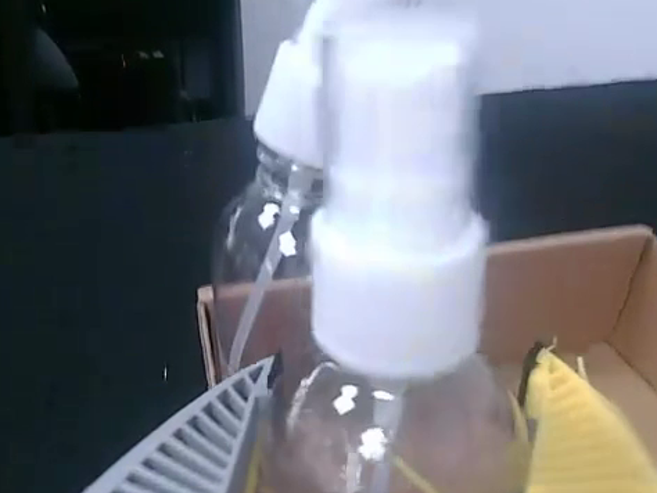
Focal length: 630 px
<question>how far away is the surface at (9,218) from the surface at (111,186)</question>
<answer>Roughly 2 in in a straight line.</answer>
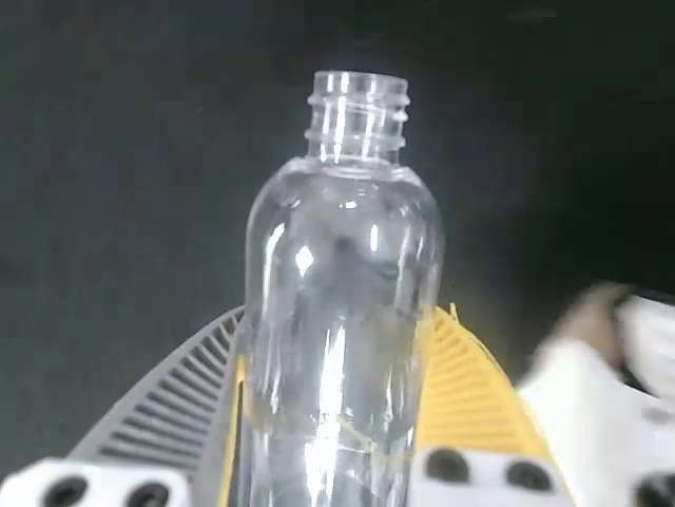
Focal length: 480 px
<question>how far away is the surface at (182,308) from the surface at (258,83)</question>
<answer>Roughly 4 in in a straight line.</answer>
